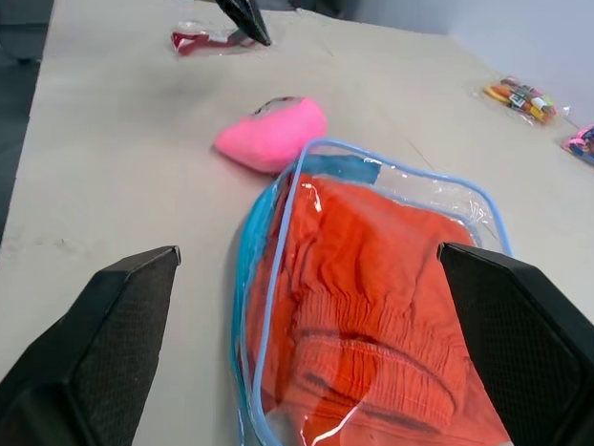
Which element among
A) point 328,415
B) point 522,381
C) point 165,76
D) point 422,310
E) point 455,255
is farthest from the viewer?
point 165,76

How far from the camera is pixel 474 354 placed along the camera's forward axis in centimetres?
8.4

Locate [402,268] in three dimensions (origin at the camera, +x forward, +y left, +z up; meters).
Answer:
(0.252, -0.071, -0.031)

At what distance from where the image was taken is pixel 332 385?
17.9 centimetres

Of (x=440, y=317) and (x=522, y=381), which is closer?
(x=522, y=381)

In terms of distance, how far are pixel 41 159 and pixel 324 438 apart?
27.7 cm

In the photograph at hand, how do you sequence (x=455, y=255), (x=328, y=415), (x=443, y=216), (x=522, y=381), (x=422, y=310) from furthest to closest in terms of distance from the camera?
(x=443, y=216), (x=422, y=310), (x=328, y=415), (x=455, y=255), (x=522, y=381)

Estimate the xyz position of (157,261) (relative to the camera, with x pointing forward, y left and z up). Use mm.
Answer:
(87, 33, -9)

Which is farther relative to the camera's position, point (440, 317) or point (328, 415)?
point (440, 317)

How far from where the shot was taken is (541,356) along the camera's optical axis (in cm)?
6.3

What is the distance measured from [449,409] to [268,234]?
5.62 inches

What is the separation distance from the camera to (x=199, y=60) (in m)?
0.455

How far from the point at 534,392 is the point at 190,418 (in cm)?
16.5

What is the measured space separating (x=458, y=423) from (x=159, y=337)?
177mm

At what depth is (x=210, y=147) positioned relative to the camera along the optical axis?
340 mm

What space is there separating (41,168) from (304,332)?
22.9 cm

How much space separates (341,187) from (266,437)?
19.3cm

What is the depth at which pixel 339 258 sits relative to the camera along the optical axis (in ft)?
0.805

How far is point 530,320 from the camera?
0.066m

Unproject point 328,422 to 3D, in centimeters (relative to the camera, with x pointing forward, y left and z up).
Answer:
(17.2, -1.5, -9.2)

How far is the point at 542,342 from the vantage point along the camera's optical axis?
6.3 cm

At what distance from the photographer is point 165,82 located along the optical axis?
39.9cm

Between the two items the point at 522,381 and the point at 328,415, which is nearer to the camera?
the point at 522,381
